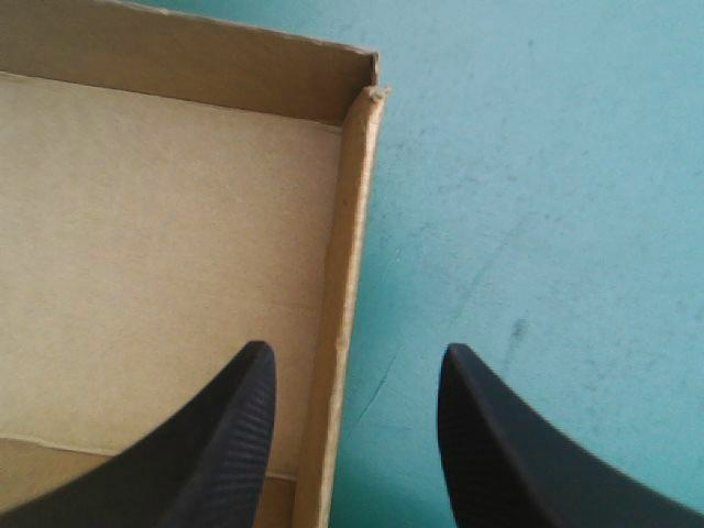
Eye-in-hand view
| the box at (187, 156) L/R of the gripper | Left. |
| wrist-cam vertical offset from the tool axis to the box | Up by 16 millimetres. |
